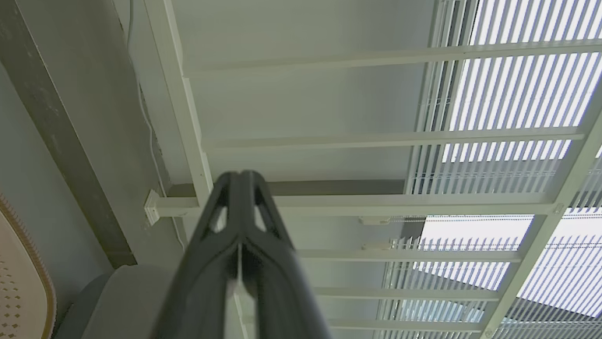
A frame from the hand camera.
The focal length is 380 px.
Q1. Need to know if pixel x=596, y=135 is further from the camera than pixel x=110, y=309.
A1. Yes.

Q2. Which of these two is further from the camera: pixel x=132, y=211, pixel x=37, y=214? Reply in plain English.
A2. When pixel x=132, y=211 and pixel x=37, y=214 are compared by camera distance, the farther is pixel x=132, y=211.

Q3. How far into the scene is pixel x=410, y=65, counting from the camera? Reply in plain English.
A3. From where the picture was taken, pixel x=410, y=65 is about 106.7 cm away.

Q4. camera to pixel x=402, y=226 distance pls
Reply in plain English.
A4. The camera is separated from pixel x=402, y=226 by 120.2 cm.

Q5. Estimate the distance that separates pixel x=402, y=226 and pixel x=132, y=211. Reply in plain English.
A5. The distance separating pixel x=402, y=226 and pixel x=132, y=211 is roughly 77.3 cm.

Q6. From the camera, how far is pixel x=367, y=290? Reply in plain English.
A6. The camera depth at pixel x=367, y=290 is 129.6 cm.

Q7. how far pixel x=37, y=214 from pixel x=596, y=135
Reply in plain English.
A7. distance from pixel x=37, y=214 to pixel x=596, y=135 is roughly 112.3 cm

